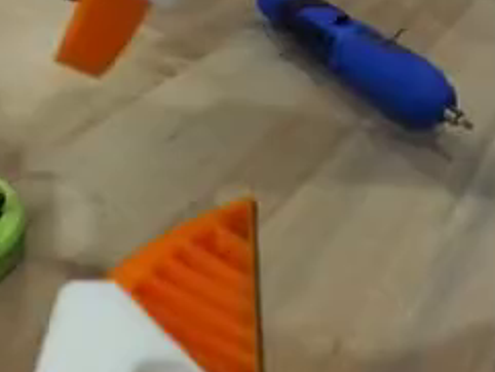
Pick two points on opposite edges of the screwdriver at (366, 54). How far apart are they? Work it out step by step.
Real size ≈ 4.5 cm
Edges: (348, 85), (379, 34)
Apparent size = √((379 - 348)² + (85 - 34)²) = 60 px
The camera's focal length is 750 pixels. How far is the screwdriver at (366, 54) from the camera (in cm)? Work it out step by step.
Distance = focal length × real size / apparent size = 750 × 4.5 / 60 = 56.2 cm
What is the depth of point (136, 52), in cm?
57.8
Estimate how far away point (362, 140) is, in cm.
53.1
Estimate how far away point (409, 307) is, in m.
0.41
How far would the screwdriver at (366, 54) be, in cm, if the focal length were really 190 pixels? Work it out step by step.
Distance = focal length × real size / apparent size = 190 × 4.5 / 60 = 14.2 cm
